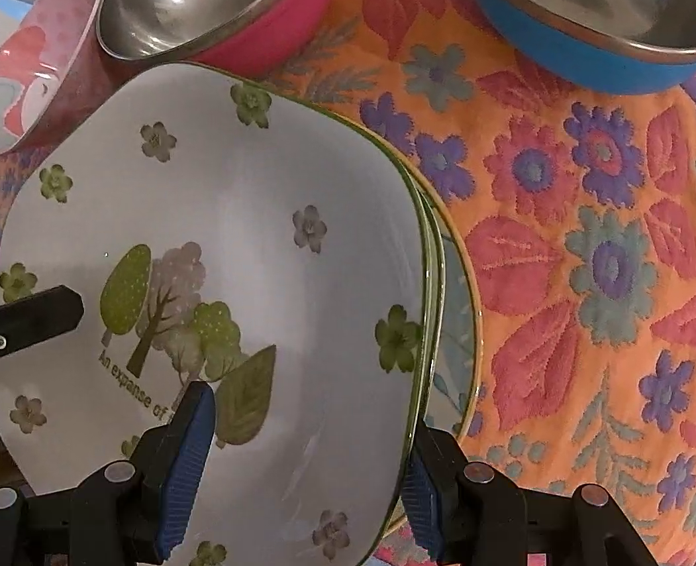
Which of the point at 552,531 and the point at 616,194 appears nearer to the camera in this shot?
the point at 552,531

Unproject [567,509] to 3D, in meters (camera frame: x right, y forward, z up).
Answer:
(0.048, 0.067, -0.046)

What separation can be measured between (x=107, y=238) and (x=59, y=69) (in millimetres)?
195

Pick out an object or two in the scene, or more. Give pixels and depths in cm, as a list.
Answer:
- pink patterned bowl (33, 85): 21.6 cm

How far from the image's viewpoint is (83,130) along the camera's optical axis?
144 millimetres

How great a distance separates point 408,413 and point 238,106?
0.11 metres

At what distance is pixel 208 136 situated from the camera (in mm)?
140

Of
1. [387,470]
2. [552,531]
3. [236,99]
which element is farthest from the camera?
[236,99]

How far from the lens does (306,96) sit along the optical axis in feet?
0.60

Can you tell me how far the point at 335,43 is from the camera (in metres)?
0.18

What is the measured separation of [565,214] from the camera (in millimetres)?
150

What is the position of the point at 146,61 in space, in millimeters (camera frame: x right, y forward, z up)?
(-83, 143, 97)

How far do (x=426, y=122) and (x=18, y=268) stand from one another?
202 mm

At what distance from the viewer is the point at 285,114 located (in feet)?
0.39

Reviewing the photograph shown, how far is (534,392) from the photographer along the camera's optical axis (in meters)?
0.15

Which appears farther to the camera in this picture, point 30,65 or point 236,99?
point 30,65

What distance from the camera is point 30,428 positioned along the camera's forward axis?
5.54 inches

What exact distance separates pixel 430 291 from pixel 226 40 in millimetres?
131
